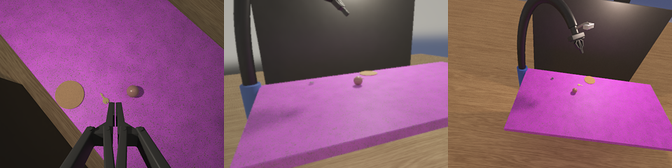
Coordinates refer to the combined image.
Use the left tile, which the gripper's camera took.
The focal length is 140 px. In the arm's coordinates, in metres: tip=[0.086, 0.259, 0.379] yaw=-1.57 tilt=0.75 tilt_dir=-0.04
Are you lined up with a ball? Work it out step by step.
Ball: at (132, 91)
Going straight down, the gripper lands at: (112, 111)
Error right in the picture ≈ 0.063 m
Error up in the picture ≈ 0.061 m
Picture right, in the arm's axes = (cos(yaw), sin(yaw)) = (cos(-1.57), sin(-1.57)) = (0.001, -1.000)
Picture up, in the arm's axes = (-sin(yaw), cos(yaw)) = (1.000, 0.001)
Move = error right × picture right + error up × picture up = 0.063 × (0.001, -1.000) + 0.061 × (1.000, 0.001) = (0.061, -0.063) m
New position = tip + move = (0.086, 0.259) + (0.061, -0.063) = (0.147, 0.196) m
Length of the move = √(0.061² + (-0.063)²) = 0.088 m
Lined up (within 0.02 m)? 0.088 ≥ 0.02, so no
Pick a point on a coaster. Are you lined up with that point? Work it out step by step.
Coaster: at (69, 94)
Going straight down, the gripper lands at: (112, 111)
Error right in the picture ≈ -0.141 m
Error up in the picture ≈ 0.053 m
Picture right, in the arm's axes = (cos(yaw), sin(yaw)) = (cos(-1.57), sin(-1.57)) = (0.001, -1.000)
Picture up, in the arm's axes = (-sin(yaw), cos(yaw)) = (1.000, 0.001)
Move = error right × picture right + error up × picture up = -0.141 × (0.001, -1.000) + 0.053 × (1.000, 0.001) = (0.053, 0.141) m
New position = tip + move = (0.086, 0.259) + (0.053, 0.141) = (0.139, 0.400) m
Length of the move = √(0.053² + 0.141²) = 0.151 m
Lined up (within 0.02 m)? 0.151 ≥ 0.02, so no
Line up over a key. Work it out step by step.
Key: at (104, 99)
Going straight down, the gripper lands at: (112, 111)
Error right in the picture ≈ -0.024 m
Error up in the picture ≈ 0.038 m
Picture right, in the arm's axes = (cos(yaw), sin(yaw)) = (cos(-1.57), sin(-1.57)) = (0.001, -1.000)
Picture up, in the arm's axes = (-sin(yaw), cos(yaw)) = (1.000, 0.001)
Move = error right × picture right + error up × picture up = -0.024 × (0.001, -1.000) + 0.038 × (1.000, 0.001) = (0.038, 0.024) m
New position = tip + move = (0.086, 0.259) + (0.038, 0.024) = (0.124, 0.283) m
Length of the move = √(0.038² + 0.024²) = 0.045 m
Lined up before moving (within 0.02 m)? 0.045 ≥ 0.02, so no
